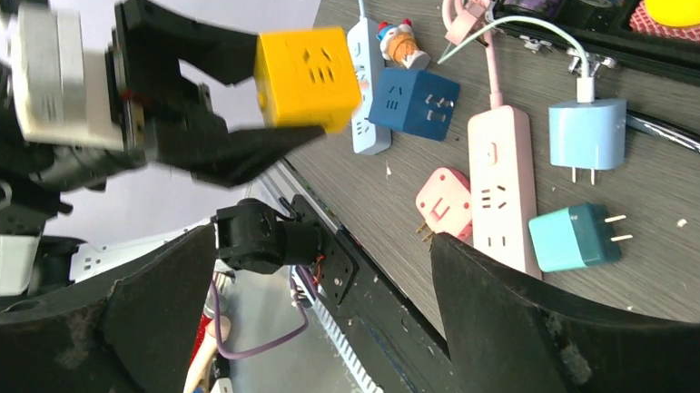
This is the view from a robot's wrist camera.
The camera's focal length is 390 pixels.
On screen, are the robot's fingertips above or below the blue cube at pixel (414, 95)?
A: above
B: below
B
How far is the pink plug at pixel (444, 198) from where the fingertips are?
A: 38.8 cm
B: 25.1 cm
B
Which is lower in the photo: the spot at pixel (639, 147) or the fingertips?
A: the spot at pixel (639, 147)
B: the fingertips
B
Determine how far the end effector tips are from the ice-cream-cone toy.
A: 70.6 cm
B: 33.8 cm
B
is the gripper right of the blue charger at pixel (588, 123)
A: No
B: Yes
A
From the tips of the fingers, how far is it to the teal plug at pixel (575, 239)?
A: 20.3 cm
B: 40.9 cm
A
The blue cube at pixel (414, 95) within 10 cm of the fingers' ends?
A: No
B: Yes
A
